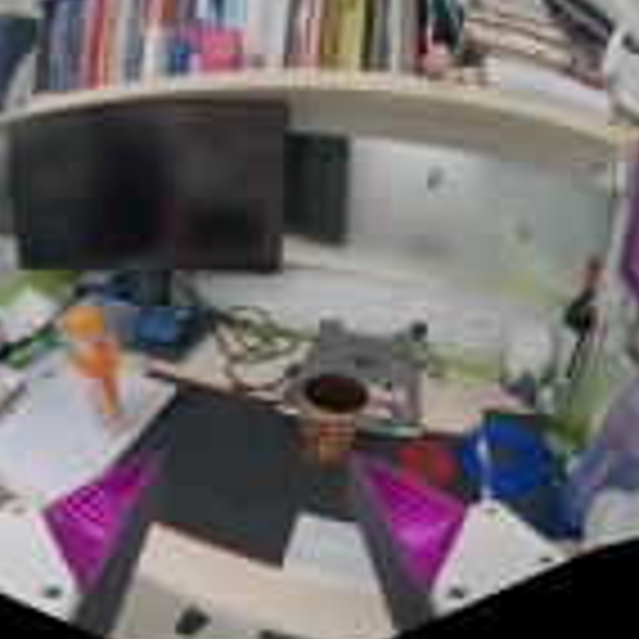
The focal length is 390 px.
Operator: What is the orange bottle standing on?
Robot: White paper
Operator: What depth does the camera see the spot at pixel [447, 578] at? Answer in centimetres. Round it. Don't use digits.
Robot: seven centimetres
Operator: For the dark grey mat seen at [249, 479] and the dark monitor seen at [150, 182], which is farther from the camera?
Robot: the dark monitor
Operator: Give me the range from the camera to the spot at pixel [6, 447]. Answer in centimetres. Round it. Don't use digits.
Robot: forty-one centimetres
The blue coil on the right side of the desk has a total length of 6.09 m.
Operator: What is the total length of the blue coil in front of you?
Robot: The blue coil is 6.09 m long in total.
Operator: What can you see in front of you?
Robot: A cluttered desk with a monitor, a patterned cup, an orange bottle and a blue coiled cable, below a shelf of books, with two gripper fingers in the foreground.
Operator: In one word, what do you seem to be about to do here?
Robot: Grasping
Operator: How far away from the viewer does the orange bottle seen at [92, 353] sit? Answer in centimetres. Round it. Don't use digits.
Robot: forty-one centimetres
